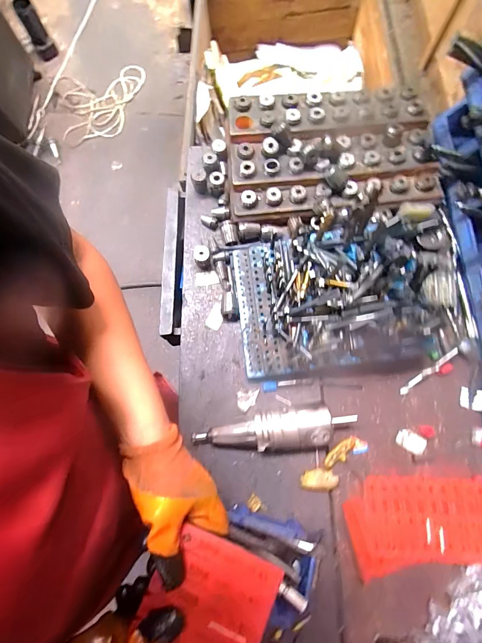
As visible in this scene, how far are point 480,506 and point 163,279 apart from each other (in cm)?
64.5

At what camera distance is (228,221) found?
23.48 inches

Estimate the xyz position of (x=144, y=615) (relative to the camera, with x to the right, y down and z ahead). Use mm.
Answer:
(-90, 275, 299)

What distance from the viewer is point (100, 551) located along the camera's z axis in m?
0.32

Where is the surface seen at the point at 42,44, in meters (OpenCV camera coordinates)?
(-1.170, -1.630, 1.883)

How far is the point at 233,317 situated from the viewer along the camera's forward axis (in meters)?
0.57

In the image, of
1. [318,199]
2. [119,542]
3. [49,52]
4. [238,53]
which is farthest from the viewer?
[49,52]

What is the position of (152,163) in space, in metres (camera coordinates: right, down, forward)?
(-0.462, -0.825, 1.672)

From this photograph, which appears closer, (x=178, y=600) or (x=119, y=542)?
(x=178, y=600)

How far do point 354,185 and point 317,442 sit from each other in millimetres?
445

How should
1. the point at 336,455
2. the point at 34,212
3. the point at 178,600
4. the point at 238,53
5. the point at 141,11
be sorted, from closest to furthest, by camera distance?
the point at 34,212 → the point at 178,600 → the point at 336,455 → the point at 238,53 → the point at 141,11

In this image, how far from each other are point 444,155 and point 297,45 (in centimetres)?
104.8

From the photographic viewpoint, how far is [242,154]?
608 mm

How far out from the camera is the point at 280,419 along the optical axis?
0.49 meters

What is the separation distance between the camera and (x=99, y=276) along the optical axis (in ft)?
1.16

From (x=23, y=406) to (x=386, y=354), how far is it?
0.46m

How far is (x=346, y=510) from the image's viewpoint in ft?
1.56

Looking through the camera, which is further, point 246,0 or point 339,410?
point 246,0

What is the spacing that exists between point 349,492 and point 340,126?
0.64 metres

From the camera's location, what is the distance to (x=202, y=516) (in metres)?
0.33

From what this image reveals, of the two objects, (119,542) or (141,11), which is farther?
(141,11)

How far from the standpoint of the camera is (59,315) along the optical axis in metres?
0.34

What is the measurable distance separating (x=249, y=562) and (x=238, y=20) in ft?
5.30
